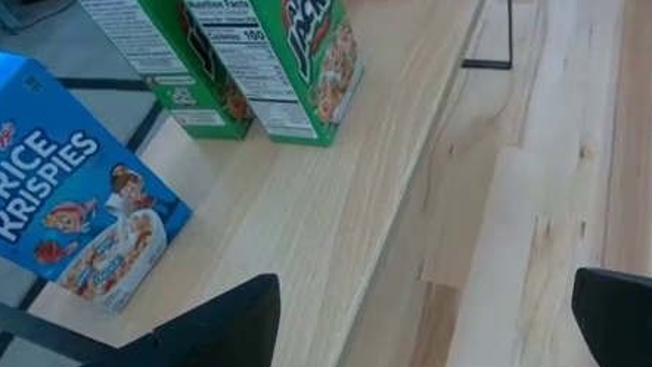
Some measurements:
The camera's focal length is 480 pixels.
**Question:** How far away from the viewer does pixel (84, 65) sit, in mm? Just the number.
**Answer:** 2651

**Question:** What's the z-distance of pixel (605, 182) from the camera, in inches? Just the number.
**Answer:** 15.1

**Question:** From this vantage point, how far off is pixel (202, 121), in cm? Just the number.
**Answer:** 32.6

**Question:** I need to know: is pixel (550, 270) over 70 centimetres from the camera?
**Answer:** No

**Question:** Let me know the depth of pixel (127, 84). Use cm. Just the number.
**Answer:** 239.9

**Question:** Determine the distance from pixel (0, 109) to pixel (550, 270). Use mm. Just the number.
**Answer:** 355

